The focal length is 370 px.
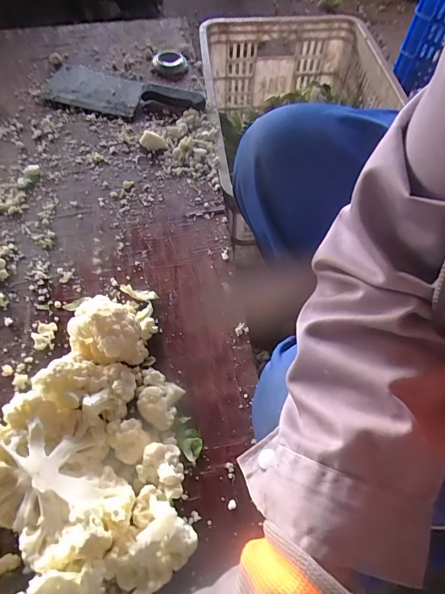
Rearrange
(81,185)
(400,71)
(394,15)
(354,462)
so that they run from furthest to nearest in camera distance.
(394,15), (400,71), (81,185), (354,462)

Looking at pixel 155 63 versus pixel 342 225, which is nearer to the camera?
pixel 342 225

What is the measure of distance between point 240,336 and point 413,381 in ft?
0.72

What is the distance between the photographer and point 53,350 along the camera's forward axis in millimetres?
421

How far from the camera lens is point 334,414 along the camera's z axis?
0.760ft

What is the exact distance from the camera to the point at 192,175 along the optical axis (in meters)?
0.56

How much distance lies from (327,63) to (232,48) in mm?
229

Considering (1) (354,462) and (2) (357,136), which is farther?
(2) (357,136)

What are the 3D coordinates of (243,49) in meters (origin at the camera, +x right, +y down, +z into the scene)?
(0.048, -0.564, 0.836)

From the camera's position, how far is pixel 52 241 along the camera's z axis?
496 mm

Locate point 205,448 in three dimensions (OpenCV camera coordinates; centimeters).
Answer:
(-1.7, 15.5, 37.5)

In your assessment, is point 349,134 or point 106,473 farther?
point 349,134

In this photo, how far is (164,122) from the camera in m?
0.62

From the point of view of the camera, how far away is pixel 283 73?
0.88m

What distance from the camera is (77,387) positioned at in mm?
358

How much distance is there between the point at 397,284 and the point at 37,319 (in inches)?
15.51

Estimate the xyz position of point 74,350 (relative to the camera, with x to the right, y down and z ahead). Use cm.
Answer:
(-15.4, 5.6, 38.1)

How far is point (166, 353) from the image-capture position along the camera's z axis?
423 mm

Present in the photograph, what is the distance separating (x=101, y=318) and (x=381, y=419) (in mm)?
260

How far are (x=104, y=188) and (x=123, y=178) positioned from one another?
3.2 centimetres

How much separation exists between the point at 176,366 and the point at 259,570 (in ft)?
0.77

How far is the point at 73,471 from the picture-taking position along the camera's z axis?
13.32 inches

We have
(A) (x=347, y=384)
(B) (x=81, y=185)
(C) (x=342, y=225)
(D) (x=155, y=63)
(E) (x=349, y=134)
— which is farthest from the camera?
(D) (x=155, y=63)
